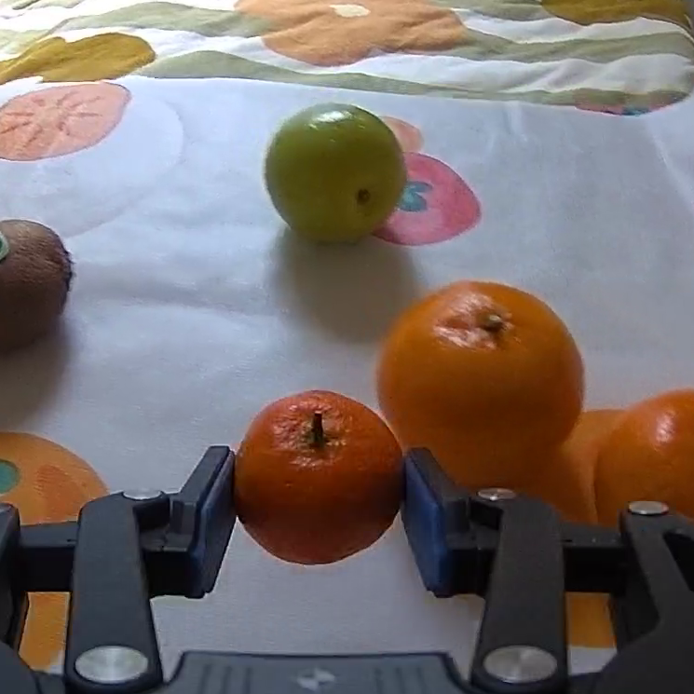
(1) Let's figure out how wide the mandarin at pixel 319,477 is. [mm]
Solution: Approximately 31 mm.
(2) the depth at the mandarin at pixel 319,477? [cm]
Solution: Approximately 11.9 cm.
